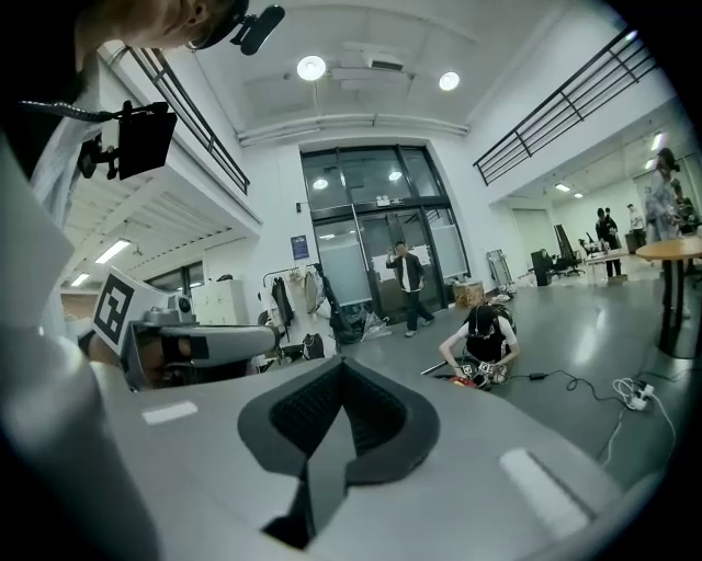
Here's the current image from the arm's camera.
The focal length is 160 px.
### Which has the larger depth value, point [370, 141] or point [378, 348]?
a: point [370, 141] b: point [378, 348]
a

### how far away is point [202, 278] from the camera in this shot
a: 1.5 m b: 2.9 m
b

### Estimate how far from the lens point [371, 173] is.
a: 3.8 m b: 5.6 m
a

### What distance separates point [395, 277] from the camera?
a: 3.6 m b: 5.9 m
a

